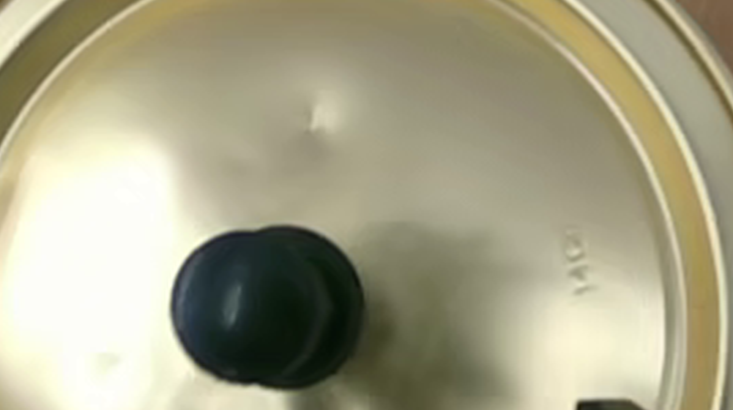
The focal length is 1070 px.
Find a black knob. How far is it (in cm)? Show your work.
Location: (269, 302)
Endpoints: (268, 228), (268, 384)
Size in pixels = 384 - 228 = 156 px
Real size ≈ 2.3 cm
Depth = focal length × real size / size in pixels = 1070 × 2.3 / 156 = 15.8 cm
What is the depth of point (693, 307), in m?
0.174
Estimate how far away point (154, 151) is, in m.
0.188
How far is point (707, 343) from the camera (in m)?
0.173
